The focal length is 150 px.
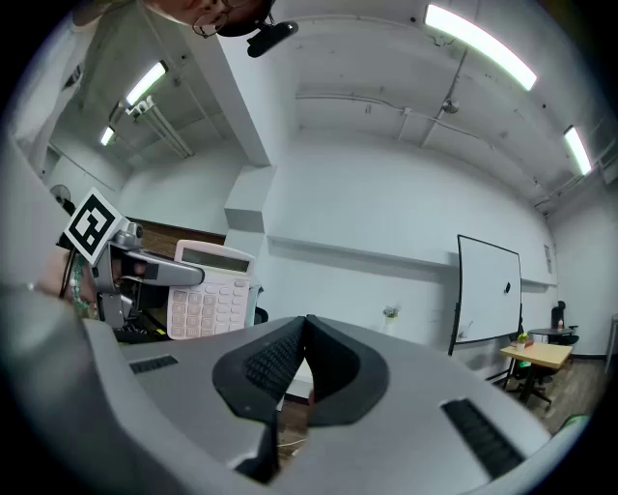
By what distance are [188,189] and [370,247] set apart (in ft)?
7.895

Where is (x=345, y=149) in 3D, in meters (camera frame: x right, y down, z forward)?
(0.420, -1.148, 1.532)

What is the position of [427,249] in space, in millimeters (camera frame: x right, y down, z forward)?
(1051, 39, 1102)

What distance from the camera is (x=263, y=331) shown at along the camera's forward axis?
80mm

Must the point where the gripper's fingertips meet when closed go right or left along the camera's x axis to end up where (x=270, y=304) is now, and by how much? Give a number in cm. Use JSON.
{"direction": "left", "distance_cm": 34.7}

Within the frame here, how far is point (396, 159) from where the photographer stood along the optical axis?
1446mm

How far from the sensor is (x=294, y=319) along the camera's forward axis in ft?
0.329

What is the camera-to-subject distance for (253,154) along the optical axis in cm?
120.6

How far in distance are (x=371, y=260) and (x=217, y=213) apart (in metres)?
1.676

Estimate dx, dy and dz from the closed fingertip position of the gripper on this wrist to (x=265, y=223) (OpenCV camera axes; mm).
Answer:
(-379, -240, 1107)

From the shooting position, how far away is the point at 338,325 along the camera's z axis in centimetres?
9.2

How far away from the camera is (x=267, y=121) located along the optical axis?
3.508 ft

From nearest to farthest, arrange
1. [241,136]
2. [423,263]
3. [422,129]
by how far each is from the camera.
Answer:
1. [241,136]
2. [423,263]
3. [422,129]

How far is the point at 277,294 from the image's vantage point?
126.3cm

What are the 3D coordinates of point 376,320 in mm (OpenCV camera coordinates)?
(573, 650, 1122)

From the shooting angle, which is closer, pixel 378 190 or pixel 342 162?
pixel 378 190

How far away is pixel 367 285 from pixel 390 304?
27.3 centimetres

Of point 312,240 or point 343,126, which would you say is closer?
point 312,240

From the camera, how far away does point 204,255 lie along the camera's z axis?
0.168 meters

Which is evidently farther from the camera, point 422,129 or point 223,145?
point 223,145

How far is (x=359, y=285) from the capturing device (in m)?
1.226

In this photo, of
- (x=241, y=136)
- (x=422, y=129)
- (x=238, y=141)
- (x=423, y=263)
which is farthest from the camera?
(x=238, y=141)

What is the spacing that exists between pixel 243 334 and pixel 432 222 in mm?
1676

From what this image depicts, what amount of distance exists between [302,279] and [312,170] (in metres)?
1.122

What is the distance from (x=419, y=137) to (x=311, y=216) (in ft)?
6.237

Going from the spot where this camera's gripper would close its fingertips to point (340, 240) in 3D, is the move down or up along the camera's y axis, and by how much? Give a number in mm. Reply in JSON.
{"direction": "up", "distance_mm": 98}

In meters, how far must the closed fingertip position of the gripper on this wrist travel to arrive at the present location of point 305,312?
1.211
